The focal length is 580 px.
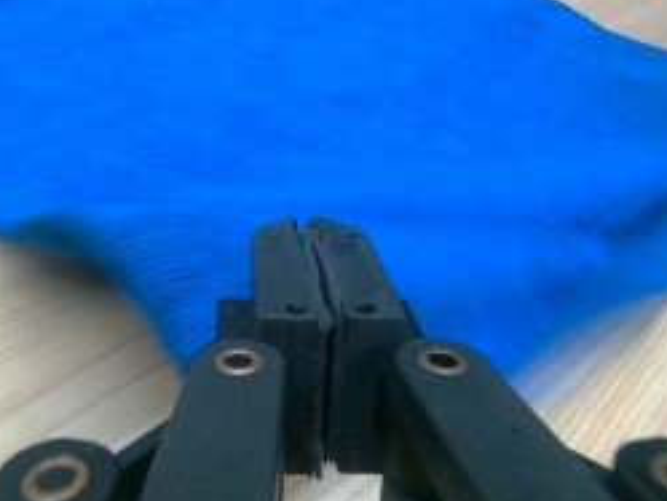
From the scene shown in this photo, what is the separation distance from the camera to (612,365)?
18.1 cm

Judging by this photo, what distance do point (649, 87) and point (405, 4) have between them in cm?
11.2

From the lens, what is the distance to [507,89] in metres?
0.255

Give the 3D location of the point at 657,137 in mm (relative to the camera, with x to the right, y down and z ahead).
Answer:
(125, -44, 248)

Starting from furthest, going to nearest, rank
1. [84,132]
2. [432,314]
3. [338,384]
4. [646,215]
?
[646,215], [84,132], [432,314], [338,384]

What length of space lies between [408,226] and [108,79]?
0.417 feet

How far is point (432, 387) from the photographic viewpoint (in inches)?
2.72

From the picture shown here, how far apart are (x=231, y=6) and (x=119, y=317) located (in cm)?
16.5

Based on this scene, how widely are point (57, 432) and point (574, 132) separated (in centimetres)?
21.4

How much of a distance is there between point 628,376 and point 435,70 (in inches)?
5.54

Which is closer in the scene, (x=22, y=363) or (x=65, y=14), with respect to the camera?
(x=22, y=363)

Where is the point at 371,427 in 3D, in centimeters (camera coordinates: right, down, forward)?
(0.5, 2.4, 8.1)

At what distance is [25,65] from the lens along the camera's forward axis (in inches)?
8.26

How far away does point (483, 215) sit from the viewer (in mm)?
203

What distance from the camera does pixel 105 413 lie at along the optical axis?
0.460 ft

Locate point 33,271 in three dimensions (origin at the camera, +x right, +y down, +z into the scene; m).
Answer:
(-0.088, 0.007, 0.160)

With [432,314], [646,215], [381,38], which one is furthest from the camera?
[381,38]

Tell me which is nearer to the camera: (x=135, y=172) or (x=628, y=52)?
(x=135, y=172)

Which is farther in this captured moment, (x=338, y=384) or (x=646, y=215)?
(x=646, y=215)

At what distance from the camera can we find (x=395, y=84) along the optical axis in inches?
9.60

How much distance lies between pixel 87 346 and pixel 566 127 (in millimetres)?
198

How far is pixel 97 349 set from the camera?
15.0 cm

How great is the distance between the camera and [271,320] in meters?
0.078
